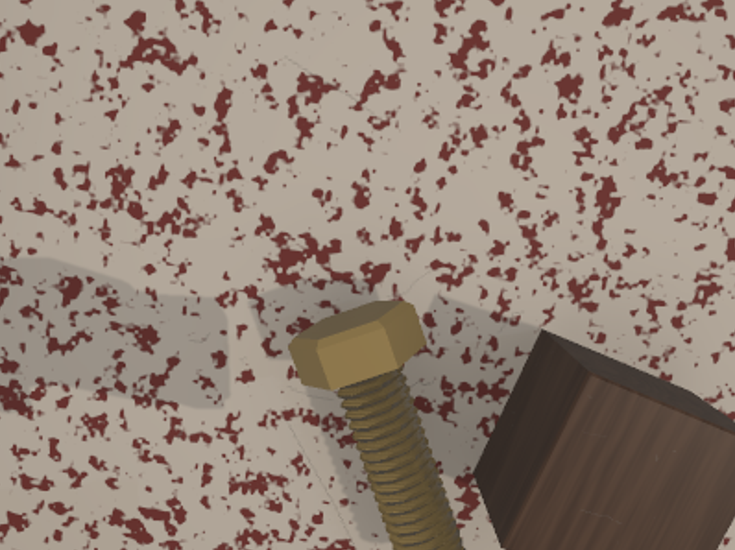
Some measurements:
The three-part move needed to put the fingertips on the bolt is 0.4 centimeters to the right, 1.4 centimeters up and 8.2 centimeters forward.
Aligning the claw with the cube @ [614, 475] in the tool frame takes 5.7 centimeters to the right and 1.1 centimeters up.
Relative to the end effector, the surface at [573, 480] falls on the right.
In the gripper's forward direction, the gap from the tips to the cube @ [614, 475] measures 5.8 centimeters.
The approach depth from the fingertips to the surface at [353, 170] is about 10.4 centimeters.
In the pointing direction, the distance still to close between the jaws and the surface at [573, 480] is 5.8 centimeters.
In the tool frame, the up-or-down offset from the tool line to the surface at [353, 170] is 8.2 centimeters up.
